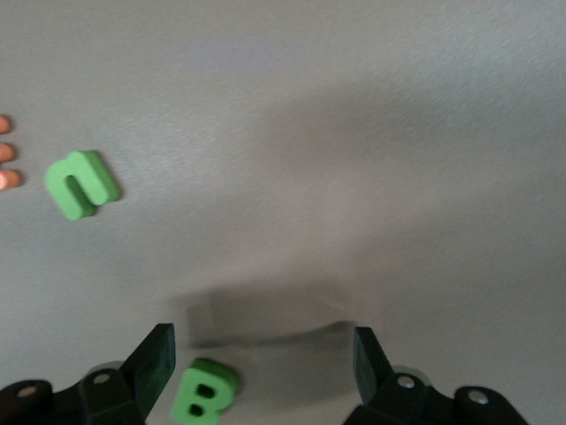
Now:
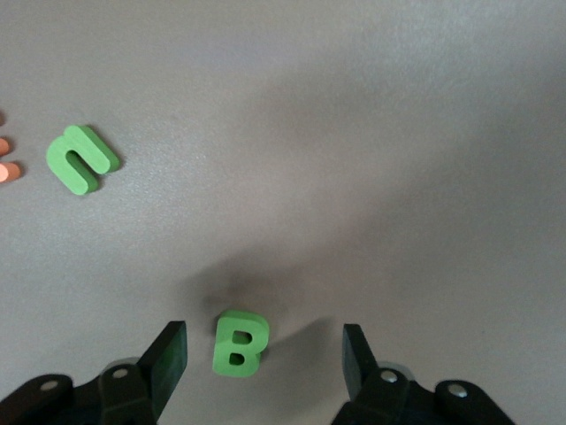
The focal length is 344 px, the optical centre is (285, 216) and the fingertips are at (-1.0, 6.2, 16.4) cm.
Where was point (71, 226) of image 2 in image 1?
[59, 247]
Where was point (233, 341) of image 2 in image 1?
[195, 393]
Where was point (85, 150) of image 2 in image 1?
[85, 178]
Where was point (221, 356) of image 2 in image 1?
[181, 405]
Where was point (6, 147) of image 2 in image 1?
[9, 154]
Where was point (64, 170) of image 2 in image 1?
[60, 192]
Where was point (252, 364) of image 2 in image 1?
[210, 419]
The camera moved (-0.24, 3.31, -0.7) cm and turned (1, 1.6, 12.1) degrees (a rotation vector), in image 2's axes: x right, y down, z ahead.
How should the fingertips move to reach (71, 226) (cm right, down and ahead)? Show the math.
In image 1: (59, 247)
Lens distortion: small
Without the rotation = (59, 247) rotated by (-1, -1.6, -12.1) degrees = (57, 302)
Parallax in y = 302 - 226 = 76 px
Pixels from centre = 302 - 216 = 86 px
Depth = (focal length * move down - pixels from centre * move ahead) / parallax = (344 * 3.31 - 86 * (-0.7)) / 76 = (1138.64 - (-60.2)) / 76 = 1198.84 / 76 = 15.8 cm
Right of the camera: about -10.0 cm
Down from the camera: about 0.5 cm
Offset = (right, down, depth) - fingertips = (-10.0, 0.5, 15.8) - (-1.0, 6.2, 16.4) = (-9.0, -5.7, -0.6) cm
Between the fingers? no
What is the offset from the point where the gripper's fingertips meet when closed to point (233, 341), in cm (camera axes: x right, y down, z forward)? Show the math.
In image 1: (195, 393)
Lens distortion: small
Without the rotation = (195, 393) rotated by (-1, -1.6, -12.1) degrees = (224, 418)
Parallax in y = 418 - 341 = 77 px
Pixels from centre = 418 - 216 = 202 px
Depth = (focal length * move down - pixels from centre * move ahead) / parallax = (344 * 3.31 - 202 * (-0.7)) / 77 = (1138.64 - (-141.4)) / 77 = 1280.04 / 77 = 16.6 cm
Right of the camera = (x - centre x) * depth / focal length = (233 - 285) * 16.6 / 344 = -2.5 cm
Down from the camera = (y - centre y) * depth / focal length = (341 - 216) * 16.6 / 344 = 6.0 cm
Offset = (right, down, depth) - fingertips = (-2.5, 6.0, 16.6) - (-1.0, 6.2, 16.4) = (-1.5, -0.2, 0.2) cm
Between the fingers? yes
